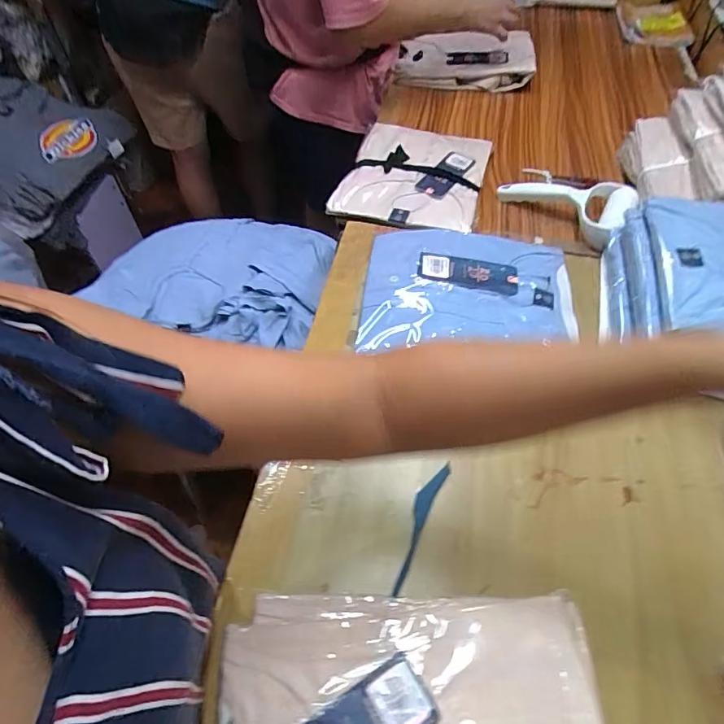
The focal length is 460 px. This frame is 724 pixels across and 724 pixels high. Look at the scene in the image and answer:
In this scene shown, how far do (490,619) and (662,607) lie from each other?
166mm

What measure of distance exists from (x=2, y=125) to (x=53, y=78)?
0.501 m

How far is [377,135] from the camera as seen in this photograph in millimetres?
760

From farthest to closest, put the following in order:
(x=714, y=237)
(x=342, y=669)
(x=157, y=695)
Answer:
(x=714, y=237) > (x=342, y=669) > (x=157, y=695)

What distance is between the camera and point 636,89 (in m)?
1.046

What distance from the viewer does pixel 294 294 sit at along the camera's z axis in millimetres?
741

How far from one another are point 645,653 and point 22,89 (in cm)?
196.9

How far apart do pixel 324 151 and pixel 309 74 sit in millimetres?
422

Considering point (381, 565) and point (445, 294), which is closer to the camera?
point (381, 565)

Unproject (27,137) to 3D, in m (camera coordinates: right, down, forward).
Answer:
(-0.991, -0.664, 1.369)

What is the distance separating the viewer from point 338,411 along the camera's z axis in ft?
0.870

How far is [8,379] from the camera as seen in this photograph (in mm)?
155

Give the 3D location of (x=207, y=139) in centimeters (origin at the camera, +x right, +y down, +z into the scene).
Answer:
(-50.7, -72.8, 151.2)

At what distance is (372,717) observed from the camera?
0.307 m

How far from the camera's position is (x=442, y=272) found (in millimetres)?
566

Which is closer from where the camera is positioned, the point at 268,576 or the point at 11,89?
the point at 268,576

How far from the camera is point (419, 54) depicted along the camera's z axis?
0.945 m

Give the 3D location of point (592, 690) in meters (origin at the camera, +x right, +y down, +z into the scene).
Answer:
(0.163, 0.231, 0.326)

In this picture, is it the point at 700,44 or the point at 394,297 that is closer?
the point at 394,297

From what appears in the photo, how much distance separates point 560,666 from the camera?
0.327 m

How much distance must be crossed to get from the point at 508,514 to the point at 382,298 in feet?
0.878

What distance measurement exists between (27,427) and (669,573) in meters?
0.487

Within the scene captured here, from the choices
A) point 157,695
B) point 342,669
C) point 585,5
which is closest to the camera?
point 157,695
